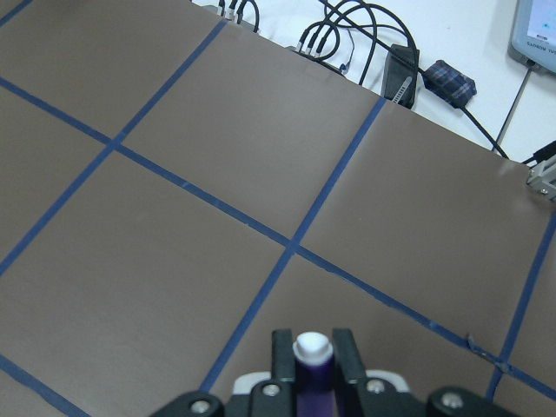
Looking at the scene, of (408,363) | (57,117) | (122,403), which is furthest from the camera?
(57,117)

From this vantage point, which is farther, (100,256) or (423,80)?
(423,80)

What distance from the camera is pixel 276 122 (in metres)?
0.498

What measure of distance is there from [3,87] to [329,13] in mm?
456

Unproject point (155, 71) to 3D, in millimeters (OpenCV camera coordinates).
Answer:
(-159, -176, 513)

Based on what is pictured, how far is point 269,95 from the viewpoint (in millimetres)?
512

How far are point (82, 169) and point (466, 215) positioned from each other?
443mm

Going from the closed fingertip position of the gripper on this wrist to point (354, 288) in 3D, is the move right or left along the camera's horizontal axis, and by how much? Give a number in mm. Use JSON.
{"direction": "right", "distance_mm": 65}

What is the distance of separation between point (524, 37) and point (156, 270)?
676 millimetres

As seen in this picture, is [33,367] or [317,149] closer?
[33,367]

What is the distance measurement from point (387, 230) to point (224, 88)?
26.7 centimetres

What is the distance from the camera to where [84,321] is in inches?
15.44

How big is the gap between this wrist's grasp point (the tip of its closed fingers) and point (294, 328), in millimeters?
253

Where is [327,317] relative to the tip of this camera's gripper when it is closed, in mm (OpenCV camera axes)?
(35, 52, 252)

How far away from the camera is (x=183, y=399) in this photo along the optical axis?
10.8 centimetres

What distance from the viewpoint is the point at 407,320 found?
16.47 inches

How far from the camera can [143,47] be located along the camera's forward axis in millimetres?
526

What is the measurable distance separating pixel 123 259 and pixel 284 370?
0.336 m

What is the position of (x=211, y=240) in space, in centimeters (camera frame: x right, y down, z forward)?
(-7.4, 3.2, 43.4)

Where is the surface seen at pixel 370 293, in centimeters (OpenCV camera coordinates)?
(9.5, 8.8, 42.6)

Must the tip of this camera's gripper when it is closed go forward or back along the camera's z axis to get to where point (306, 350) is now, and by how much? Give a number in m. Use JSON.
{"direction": "back", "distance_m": 0.022}

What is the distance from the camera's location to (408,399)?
0.106 metres

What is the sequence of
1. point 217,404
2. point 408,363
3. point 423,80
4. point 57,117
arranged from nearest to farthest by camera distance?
point 217,404
point 408,363
point 57,117
point 423,80

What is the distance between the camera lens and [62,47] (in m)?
0.515

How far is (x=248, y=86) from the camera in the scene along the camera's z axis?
1.691ft

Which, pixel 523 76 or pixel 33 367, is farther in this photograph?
pixel 523 76
